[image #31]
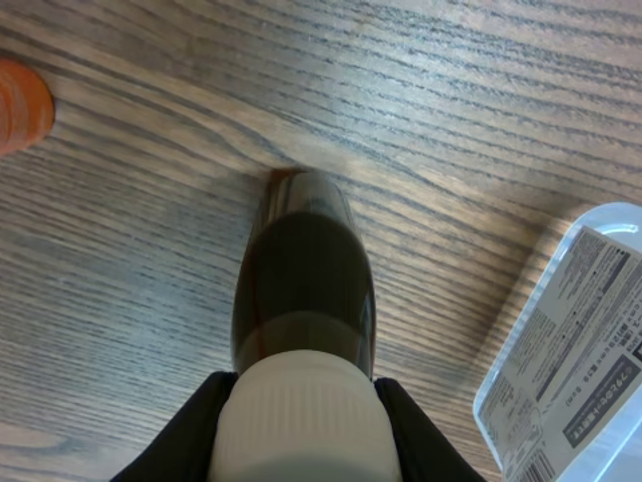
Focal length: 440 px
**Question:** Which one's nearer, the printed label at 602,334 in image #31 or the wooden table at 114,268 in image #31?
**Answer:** The printed label

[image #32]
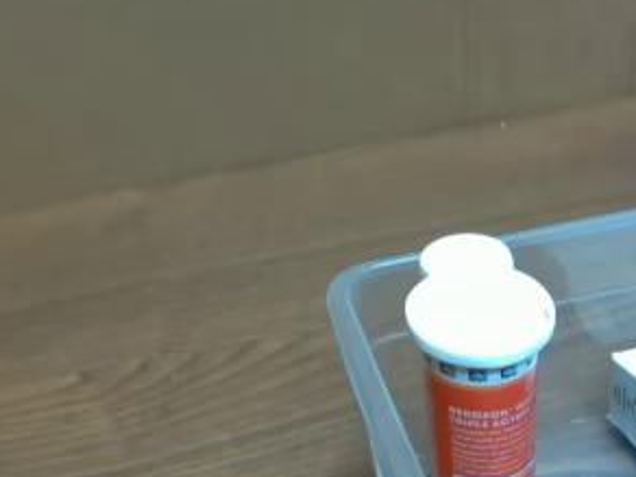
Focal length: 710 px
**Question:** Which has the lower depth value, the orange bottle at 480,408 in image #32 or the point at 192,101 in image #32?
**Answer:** The orange bottle at 480,408 in image #32

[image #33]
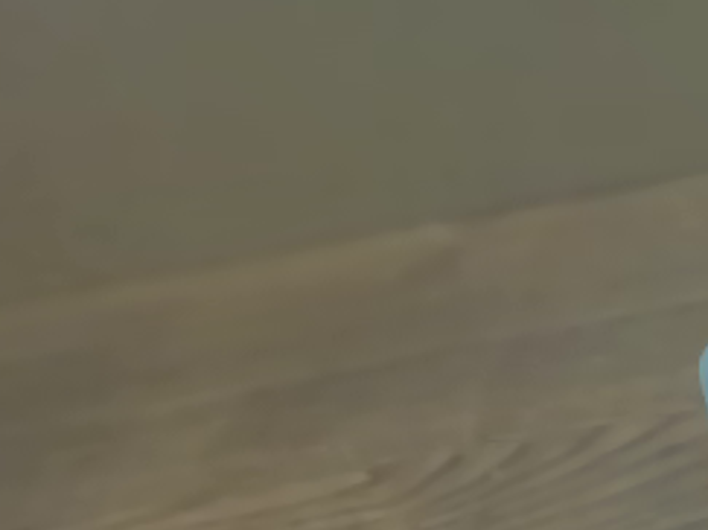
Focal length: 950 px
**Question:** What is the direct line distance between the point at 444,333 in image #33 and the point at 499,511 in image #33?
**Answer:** Around 15.0 centimeters

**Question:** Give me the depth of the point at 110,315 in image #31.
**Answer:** Around 16.6 centimeters

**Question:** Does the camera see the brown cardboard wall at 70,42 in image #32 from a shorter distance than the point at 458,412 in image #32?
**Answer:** No

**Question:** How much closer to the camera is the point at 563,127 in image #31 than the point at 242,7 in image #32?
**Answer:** 40.1 centimeters

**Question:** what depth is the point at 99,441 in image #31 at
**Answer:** Around 18.7 centimeters

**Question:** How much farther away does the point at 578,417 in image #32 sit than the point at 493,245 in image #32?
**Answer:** Around 8.4 centimeters

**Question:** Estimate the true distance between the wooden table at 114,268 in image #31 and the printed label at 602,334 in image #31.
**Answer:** Around 16.5 centimeters

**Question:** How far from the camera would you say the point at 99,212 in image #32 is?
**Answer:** Around 57.3 centimeters

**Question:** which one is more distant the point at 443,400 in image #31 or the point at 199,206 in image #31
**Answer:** The point at 443,400 in image #31

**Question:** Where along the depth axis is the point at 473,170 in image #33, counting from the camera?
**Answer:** Around 60.9 centimeters

